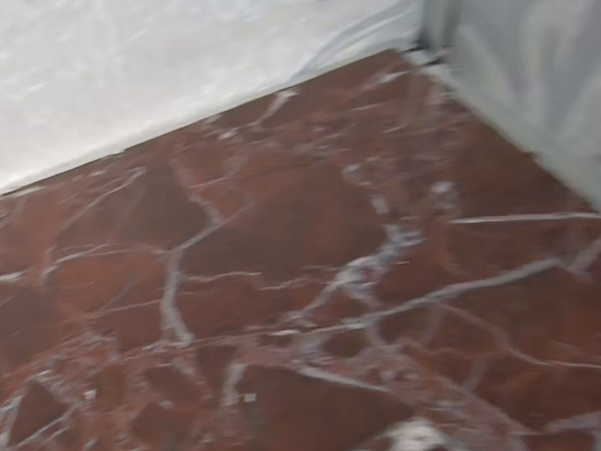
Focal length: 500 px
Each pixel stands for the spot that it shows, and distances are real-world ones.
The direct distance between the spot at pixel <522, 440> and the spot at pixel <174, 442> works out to 6.9 in.
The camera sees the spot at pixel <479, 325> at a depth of 13.2 in.
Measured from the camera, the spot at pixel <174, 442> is 10.8 in away.
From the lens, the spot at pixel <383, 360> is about 12.5 in away.
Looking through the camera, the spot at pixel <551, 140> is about 20.7 in away.
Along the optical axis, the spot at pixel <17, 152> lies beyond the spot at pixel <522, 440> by 6.9 in.
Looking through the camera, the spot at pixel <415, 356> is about 12.6 in away.
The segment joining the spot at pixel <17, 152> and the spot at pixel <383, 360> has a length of 15.1 in.
